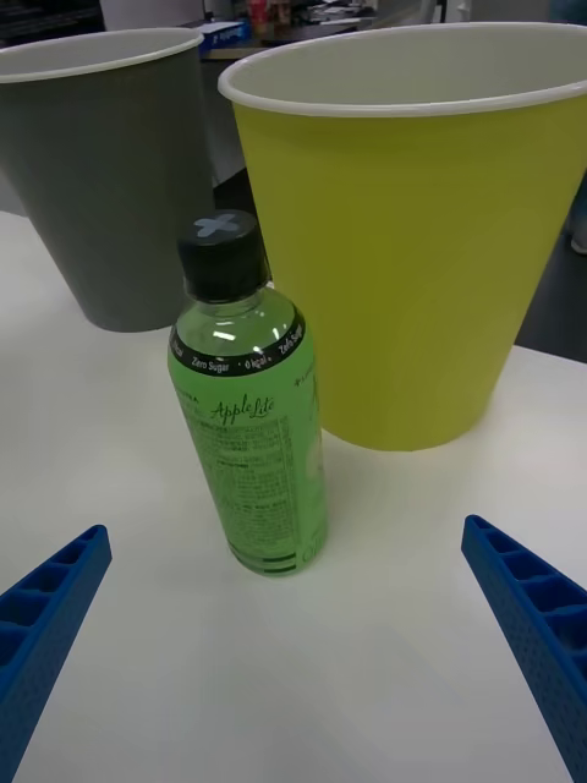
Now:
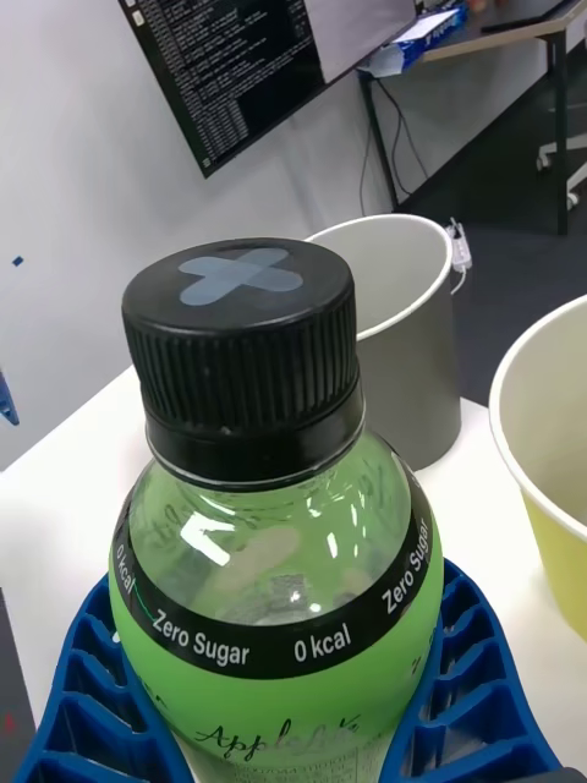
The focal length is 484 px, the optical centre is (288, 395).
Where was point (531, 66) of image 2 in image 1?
hidden
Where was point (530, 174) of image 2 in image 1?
hidden
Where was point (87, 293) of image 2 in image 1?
out of view
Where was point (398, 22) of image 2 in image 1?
[187, 15]
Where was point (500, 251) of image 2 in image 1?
hidden
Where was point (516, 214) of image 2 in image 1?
hidden
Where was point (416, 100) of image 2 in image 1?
[206, 107]
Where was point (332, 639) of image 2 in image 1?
moved
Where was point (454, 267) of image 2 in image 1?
hidden
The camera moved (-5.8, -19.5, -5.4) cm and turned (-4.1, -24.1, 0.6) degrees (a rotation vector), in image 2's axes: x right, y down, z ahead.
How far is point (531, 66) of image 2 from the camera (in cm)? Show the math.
Match in image 1: hidden, so can't triangulate
Depth by eye ~ 285.8 cm
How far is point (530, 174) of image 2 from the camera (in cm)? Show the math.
Match in image 1: hidden, so can't triangulate
Depth by eye ~ 227.3 cm
